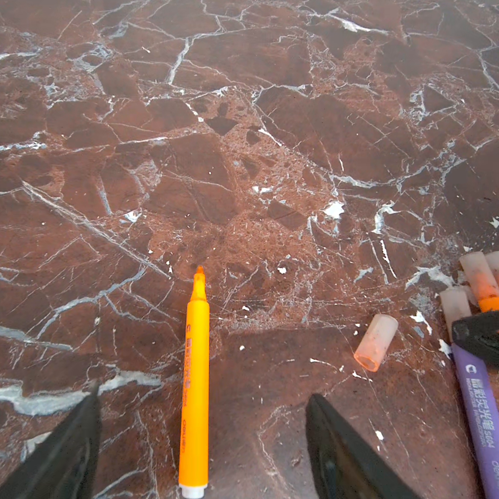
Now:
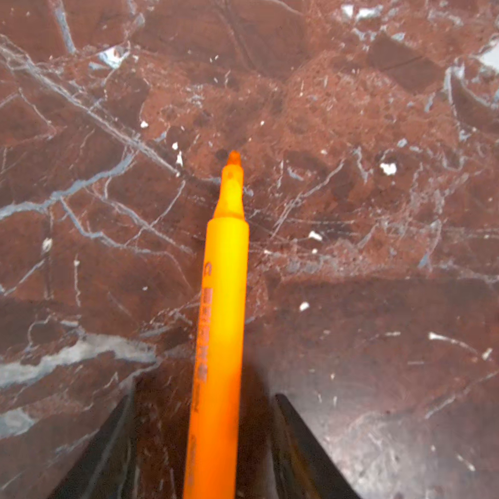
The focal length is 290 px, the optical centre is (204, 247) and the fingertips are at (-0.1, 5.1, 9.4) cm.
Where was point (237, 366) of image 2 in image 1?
[207, 382]
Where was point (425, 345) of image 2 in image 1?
[308, 365]
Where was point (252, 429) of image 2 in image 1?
[217, 420]
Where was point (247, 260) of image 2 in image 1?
[209, 323]
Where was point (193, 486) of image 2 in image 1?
[185, 449]
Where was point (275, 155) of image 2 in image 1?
[222, 265]
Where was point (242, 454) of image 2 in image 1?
[212, 435]
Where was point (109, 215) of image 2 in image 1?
[132, 302]
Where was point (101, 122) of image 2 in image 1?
[127, 251]
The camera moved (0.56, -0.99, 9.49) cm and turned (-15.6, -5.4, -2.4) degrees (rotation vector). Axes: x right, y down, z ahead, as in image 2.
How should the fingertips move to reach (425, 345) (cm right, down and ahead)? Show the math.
In image 1: (308, 365)
Lens distortion: small
Without the rotation = (308, 365) rotated by (15.6, 5.4, 2.4) degrees = (328, 287)
Disparity in x = 328 - 425 = -97 px
Pixels from centre = 328 - 204 = 124 px
Depth = (focal length * move right - pixels from centre * move ahead) / disparity = (290 * 0.56 - 124 * 9.49) / (-97) = (162.4 - 1176.76) / (-97) = -1014.36 / (-97) = 10.5 cm
Right of the camera ~ 8.0 cm
Down from the camera ~ 3.3 cm
Offset = (right, down, depth) - fingertips = (8.0, 3.3, 10.5) - (-0.1, 5.1, 9.4) = (8.1, -1.8, 1.1) cm
Between the fingers? no
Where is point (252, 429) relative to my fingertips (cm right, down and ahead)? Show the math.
In image 1: (217, 420)
Lens distortion: small
Without the rotation = (217, 420) rotated by (15.6, 5.4, 2.4) degrees = (237, 328)
Disparity in y = 328 - 429 = -101 px
Pixels from centre = 328 - 247 = 81 px
Depth = (focal length * move down - pixels from centre * move ahead) / disparity = (290 * (-0.99) - 81 * 9.49) / (-101) = (-287.1 - 768.69) / (-101) = -1055.79 / (-101) = 10.5 cm
Right of the camera ~ 1.7 cm
Down from the camera ~ 6.2 cm
Offset = (right, down, depth) - fingertips = (1.7, 6.2, 10.5) - (-0.1, 5.1, 9.4) = (1.8, 1.1, 1.1) cm
Between the fingers? maybe
